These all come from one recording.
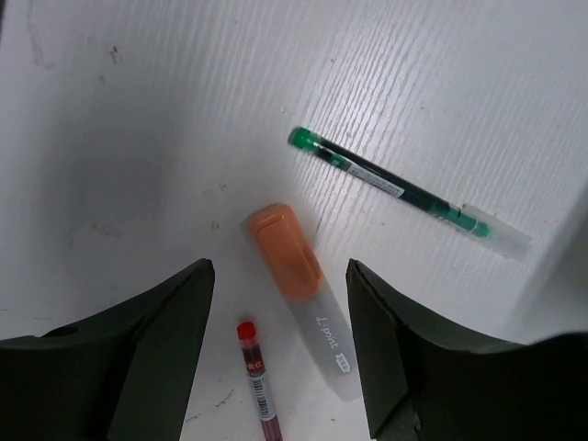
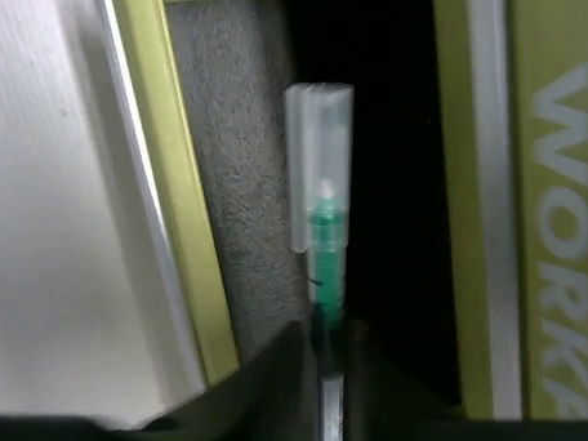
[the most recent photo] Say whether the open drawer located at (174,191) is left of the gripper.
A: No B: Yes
B: Yes

